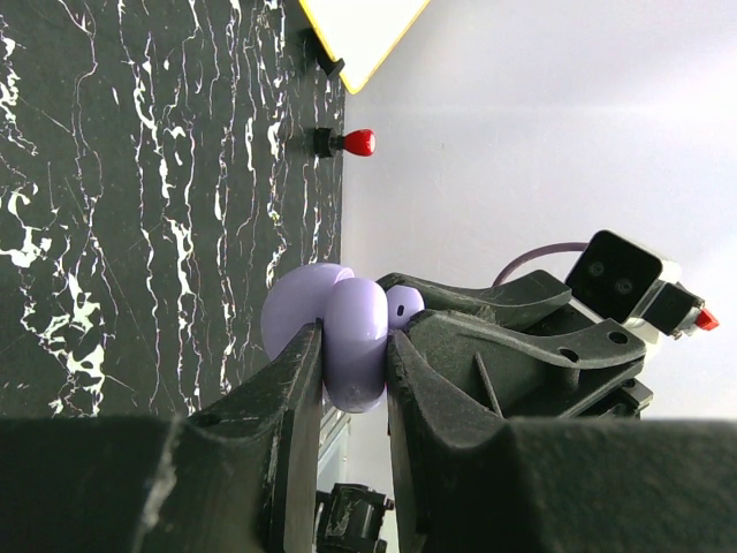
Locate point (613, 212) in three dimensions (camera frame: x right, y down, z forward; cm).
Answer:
(37.3, -9.9, 65.9)

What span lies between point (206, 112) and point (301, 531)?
0.366 metres

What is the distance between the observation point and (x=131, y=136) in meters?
0.307

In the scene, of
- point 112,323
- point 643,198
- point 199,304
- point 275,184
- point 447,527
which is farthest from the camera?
point 643,198

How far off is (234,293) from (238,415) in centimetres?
38.3

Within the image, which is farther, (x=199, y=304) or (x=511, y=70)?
(x=511, y=70)

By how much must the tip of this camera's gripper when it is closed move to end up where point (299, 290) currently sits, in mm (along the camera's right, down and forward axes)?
(-18, -15, 1)

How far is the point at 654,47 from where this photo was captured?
61.8 cm

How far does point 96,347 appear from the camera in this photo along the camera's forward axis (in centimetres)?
29.2

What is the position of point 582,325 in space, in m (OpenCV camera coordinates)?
(0.109, 0.022, 0.220)

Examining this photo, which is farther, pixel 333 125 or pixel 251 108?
pixel 333 125

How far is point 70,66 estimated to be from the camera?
258 mm

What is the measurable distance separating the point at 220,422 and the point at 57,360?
0.817 ft

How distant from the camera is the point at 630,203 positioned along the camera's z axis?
0.651 metres

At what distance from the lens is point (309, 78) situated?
0.574 meters

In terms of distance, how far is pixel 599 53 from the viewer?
0.638m

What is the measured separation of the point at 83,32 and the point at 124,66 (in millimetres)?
32

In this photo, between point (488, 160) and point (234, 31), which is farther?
point (488, 160)

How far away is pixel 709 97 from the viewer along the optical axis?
60.6 centimetres

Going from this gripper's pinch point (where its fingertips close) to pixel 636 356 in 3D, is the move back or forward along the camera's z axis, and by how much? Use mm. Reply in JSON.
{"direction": "forward", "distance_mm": 43}

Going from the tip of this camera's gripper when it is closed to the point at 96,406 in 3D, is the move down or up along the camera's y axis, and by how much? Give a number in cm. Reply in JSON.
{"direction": "down", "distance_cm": 6.5}

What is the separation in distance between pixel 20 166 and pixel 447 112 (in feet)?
1.978

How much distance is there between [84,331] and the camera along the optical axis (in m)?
0.282

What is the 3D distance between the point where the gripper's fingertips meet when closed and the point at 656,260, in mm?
170

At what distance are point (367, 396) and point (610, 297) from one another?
169 mm

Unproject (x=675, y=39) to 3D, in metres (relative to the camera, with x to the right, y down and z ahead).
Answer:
(0.431, -0.328, 0.610)

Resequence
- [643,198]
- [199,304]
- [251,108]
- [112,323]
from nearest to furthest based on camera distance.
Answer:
[112,323] → [199,304] → [251,108] → [643,198]
